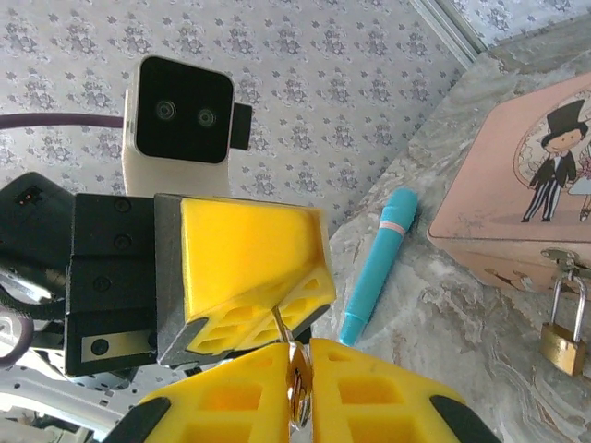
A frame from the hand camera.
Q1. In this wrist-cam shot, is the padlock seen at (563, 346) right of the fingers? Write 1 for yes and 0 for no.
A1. 1

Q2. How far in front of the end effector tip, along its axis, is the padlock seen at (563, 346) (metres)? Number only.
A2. 0.122

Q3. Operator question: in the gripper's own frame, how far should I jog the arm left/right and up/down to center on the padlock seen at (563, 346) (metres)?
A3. right: 0.190; down: 0.117

